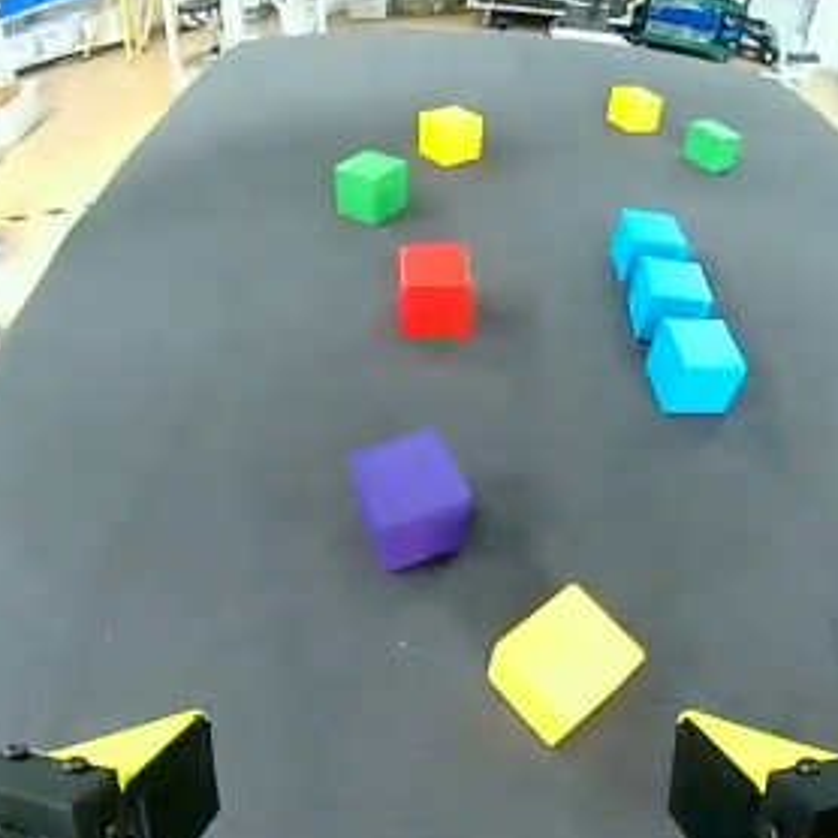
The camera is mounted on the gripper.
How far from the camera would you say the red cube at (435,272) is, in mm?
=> About 256 mm.
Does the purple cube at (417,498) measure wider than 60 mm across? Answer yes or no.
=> No
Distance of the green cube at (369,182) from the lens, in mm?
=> Maybe 306 mm.
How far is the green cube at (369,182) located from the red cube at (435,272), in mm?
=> Roughly 97 mm.
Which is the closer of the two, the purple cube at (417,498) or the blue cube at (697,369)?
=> The purple cube is the nearer one.
